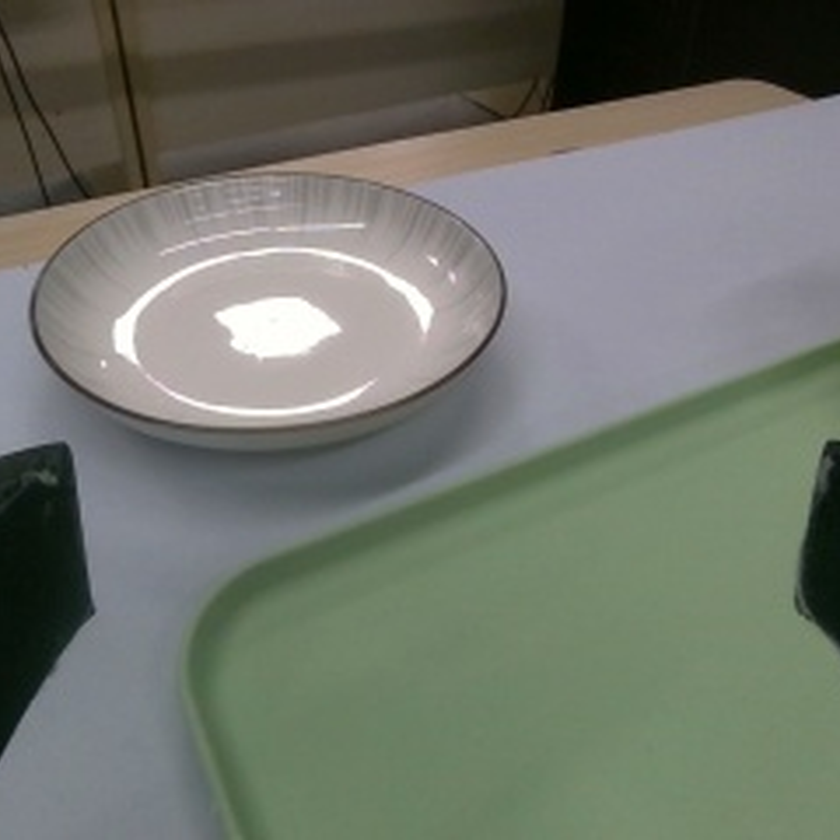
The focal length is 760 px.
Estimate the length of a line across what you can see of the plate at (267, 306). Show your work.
Physical size ≈ 17.5 cm
Opposite edges: (33, 311), (502, 311)
Size in the image = 502 − 33 = 469 px
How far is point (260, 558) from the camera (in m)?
0.218
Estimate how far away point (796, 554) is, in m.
0.237
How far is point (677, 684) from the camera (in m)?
0.205
